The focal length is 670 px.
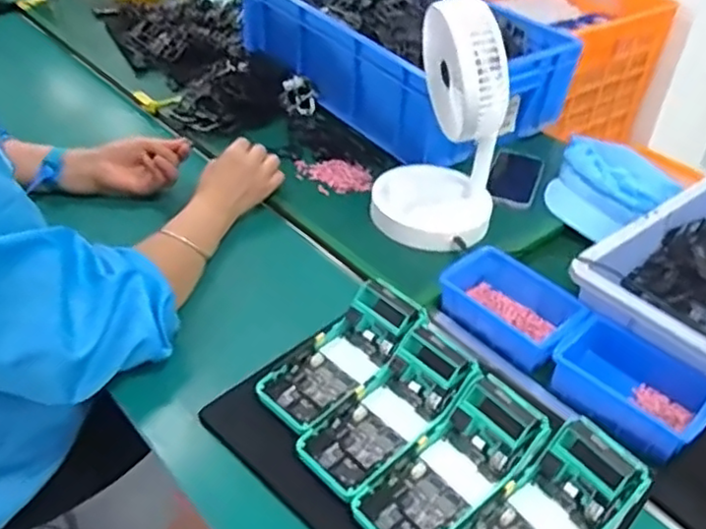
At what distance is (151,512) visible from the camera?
1238 millimetres

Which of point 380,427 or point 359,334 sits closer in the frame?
point 380,427

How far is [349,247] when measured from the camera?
874mm

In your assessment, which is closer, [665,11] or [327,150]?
[327,150]

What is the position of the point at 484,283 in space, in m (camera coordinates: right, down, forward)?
(0.160, 0.023, 0.807)

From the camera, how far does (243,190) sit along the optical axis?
2.834 ft

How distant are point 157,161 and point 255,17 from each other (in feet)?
1.405

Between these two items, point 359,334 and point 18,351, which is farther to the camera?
point 359,334

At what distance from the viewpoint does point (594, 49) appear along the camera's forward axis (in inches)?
59.31

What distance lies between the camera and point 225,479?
720 mm

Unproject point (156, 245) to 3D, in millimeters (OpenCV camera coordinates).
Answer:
(-221, -22, 759)

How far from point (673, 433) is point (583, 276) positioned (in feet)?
0.605

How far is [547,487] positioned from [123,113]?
1.591m

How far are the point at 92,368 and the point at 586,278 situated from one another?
51.4 cm

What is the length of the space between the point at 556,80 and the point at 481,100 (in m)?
0.367

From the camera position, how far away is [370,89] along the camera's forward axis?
1.002 metres

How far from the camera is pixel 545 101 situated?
1.055 m

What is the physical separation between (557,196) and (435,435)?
0.482 metres

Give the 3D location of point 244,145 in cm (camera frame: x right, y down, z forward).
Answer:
(-14.3, -15.9, 88.5)

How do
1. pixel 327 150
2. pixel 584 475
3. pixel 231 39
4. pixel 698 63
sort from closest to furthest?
pixel 584 475
pixel 327 150
pixel 231 39
pixel 698 63

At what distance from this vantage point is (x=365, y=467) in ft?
1.934

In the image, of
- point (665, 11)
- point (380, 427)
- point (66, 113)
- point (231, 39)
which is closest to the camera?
point (380, 427)

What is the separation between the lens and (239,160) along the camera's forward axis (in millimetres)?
867
